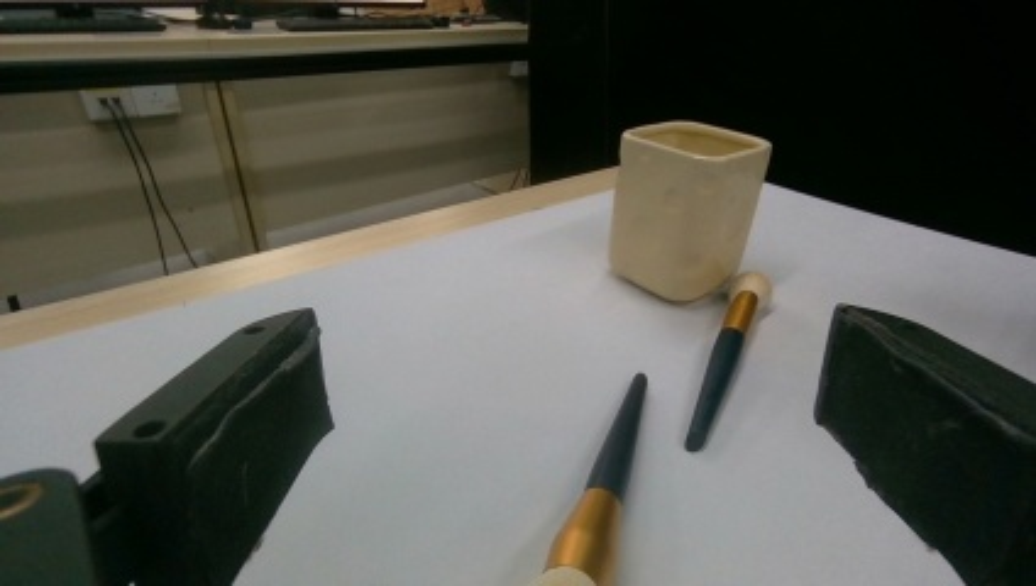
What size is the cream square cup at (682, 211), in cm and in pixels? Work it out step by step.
Actual size ≈ 13.6 cm
Edges: (665, 299), (700, 124)
Size in pixels = sqrt((700 - 665)^2 + (299 - 124)^2) = 178 px
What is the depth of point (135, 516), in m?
0.057
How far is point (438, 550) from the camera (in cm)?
21.4
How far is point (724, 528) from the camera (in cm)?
22.7
